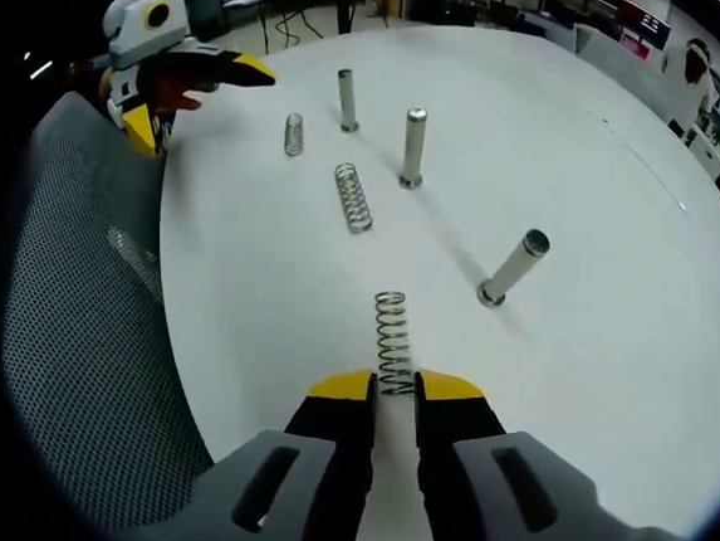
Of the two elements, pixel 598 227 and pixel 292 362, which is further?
pixel 598 227

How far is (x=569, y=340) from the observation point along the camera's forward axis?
0.393 feet

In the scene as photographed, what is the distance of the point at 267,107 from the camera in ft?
0.859

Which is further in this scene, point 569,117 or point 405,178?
point 569,117

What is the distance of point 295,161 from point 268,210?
0.054 metres

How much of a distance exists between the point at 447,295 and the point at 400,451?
0.088 meters

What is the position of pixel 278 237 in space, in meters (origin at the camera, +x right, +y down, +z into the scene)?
(-0.054, -0.022, 0.170)

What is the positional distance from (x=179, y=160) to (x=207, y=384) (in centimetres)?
25.0

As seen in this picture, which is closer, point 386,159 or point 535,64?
point 386,159

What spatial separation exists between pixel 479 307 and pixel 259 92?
0.371 meters

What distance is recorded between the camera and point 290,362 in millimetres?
133

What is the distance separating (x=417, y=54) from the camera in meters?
0.328

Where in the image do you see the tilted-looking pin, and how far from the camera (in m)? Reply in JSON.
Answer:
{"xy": [514, 268], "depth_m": 0.108}

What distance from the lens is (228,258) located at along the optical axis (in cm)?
16.7

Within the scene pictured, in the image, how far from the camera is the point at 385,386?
0.123 m

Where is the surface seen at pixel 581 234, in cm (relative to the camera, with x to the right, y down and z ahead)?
(16.9, -2.6, 15.2)

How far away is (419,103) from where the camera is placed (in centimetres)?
23.9

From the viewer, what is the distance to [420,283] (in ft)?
0.481
